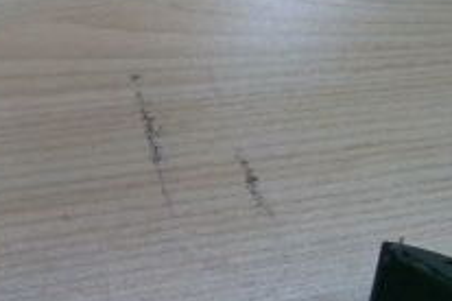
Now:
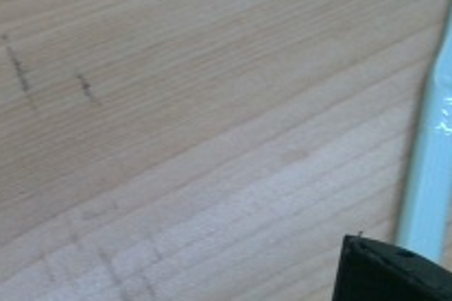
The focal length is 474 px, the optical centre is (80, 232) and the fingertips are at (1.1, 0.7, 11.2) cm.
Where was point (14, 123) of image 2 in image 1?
[129, 207]
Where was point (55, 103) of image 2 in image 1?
[200, 194]
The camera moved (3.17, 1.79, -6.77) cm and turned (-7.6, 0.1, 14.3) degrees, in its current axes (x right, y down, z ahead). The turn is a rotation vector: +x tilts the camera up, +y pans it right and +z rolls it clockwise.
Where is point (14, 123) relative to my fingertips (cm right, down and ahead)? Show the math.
In image 1: (129, 207)
Lens distortion: small
Corrected for the turn = (129, 207) rotated by (7.6, -0.1, -14.3) degrees = (113, 132)
Shift in x = 113 - 14 = 99 px
Pixels from centre = 113 - 80 = 33 px
Depth = (focal length · move right - pixels from centre · move ahead) / shift = (474 · 3.17 - 33 · (-6.77)) / 99 = (1502.58 - (-223.41)) / 99 = 1725.99 / 99 = 17.4 cm
Right of the camera = (x - centre x) · depth / focal length = (14 - 80) · 17.4 / 474 = -2.4 cm
Down from the camera = (y - centre y) · depth / focal length = (123 - 232) · 17.4 / 474 = -4.0 cm
From the fingertips = (right, down, depth) - fingertips = (-2.4, -4.0, 17.4) - (1.1, 0.7, 11.2) = (-3.5, -4.7, 6.2) cm
Between the fingers? no
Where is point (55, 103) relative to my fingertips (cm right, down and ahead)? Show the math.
In image 1: (200, 194)
Lens distortion: small
Corrected for the turn = (200, 194) rotated by (7.6, -0.1, -14.3) degrees = (181, 101)
Shift in x = 181 - 55 = 126 px
Pixels from centre = 181 - 80 = 101 px
Depth = (focal length · move right - pixels from centre · move ahead) / shift = (474 · 3.17 - 101 · (-6.77)) / 126 = (1502.58 - (-683.77)) / 126 = 2186.35 / 126 = 17.4 cm
Right of the camera = (x - centre x) · depth / focal length = (55 - 80) · 17.4 / 474 = -0.9 cm
Down from the camera = (y - centre y) · depth / focal length = (103 - 232) · 17.4 / 474 = -4.7 cm
From the fingertips = (right, down, depth) - fingertips = (-0.9, -4.7, 17.4) - (1.1, 0.7, 11.2) = (-2.0, -5.4, 6.2) cm
Between the fingers? no
